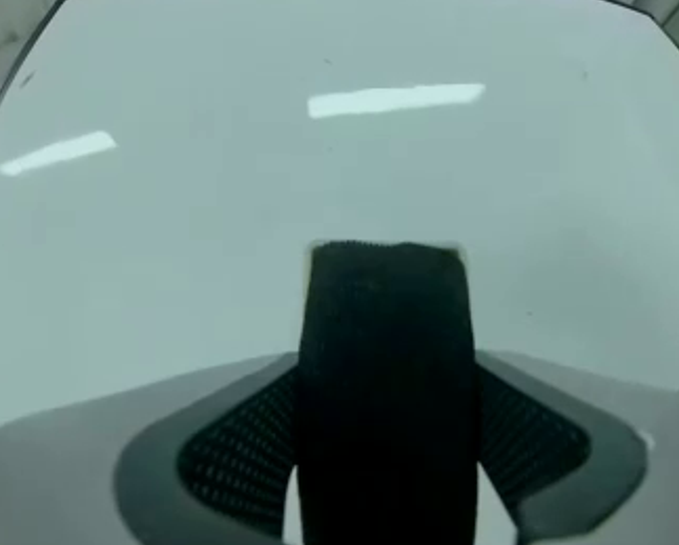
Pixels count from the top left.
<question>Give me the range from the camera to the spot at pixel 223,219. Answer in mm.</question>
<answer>211 millimetres</answer>
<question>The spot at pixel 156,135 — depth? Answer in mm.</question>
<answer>227 millimetres</answer>
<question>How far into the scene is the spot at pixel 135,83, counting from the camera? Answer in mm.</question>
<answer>241 millimetres</answer>
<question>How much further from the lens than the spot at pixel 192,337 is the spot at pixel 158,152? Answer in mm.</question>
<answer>30 millimetres</answer>
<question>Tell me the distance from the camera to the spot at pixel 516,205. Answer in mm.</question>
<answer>217 millimetres</answer>
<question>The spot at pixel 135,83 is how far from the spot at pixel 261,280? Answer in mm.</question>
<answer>229 millimetres</answer>
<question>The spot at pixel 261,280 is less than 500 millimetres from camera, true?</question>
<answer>Yes</answer>
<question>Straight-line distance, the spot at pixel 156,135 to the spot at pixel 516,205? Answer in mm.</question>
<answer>292 millimetres</answer>
